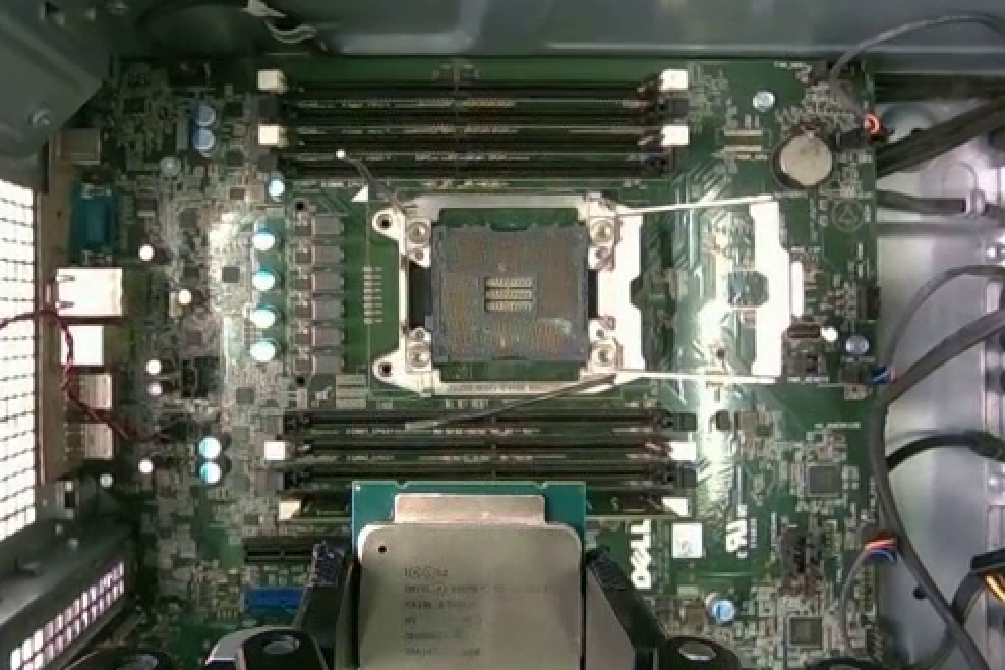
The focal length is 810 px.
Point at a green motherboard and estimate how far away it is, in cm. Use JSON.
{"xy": [546, 271], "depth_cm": 30.7}
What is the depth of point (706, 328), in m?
0.311
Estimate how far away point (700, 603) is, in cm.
30.9
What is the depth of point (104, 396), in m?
0.293
